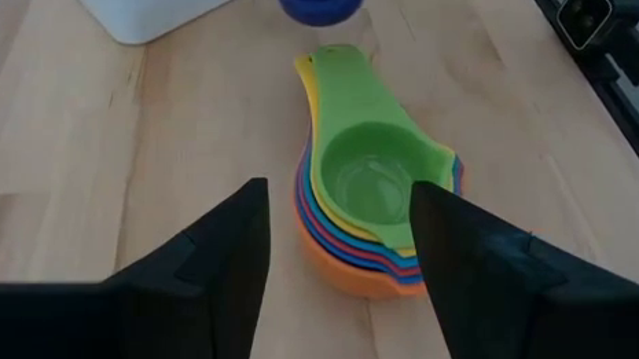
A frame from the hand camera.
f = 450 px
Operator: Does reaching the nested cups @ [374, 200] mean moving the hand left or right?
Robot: Right.
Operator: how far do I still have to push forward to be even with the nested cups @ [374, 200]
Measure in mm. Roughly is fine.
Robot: 96 millimetres.
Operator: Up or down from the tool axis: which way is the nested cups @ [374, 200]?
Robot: Down.
